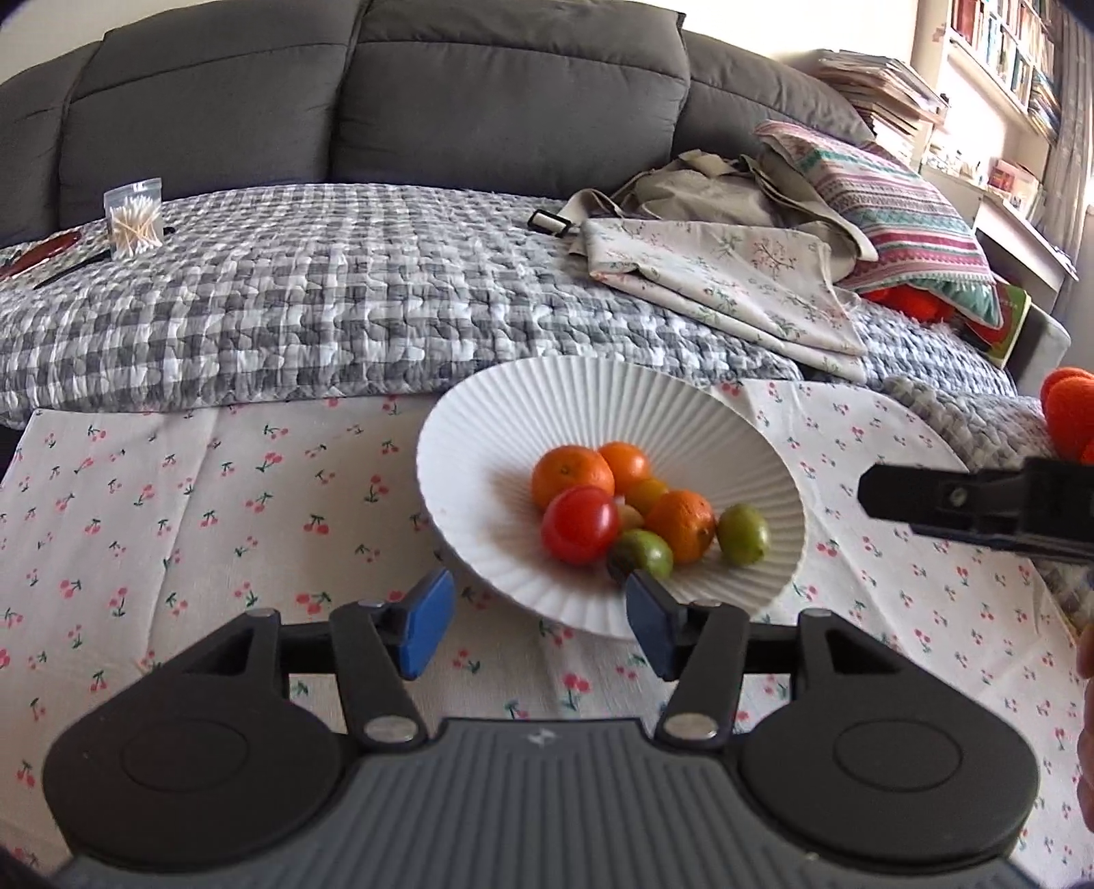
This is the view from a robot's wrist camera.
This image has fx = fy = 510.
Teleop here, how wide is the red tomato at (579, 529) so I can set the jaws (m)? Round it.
Looks like 0.03 m.
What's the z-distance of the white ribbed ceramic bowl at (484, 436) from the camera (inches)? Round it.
I'd estimate 11 in.
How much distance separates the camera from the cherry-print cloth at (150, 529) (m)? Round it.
Depth: 0.23 m.
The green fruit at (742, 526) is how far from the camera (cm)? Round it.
Roughly 23 cm from the viewpoint.
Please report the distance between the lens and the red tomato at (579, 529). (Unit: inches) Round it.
That's 9 in.
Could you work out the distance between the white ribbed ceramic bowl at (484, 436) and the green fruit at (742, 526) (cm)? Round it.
Approximately 15 cm.
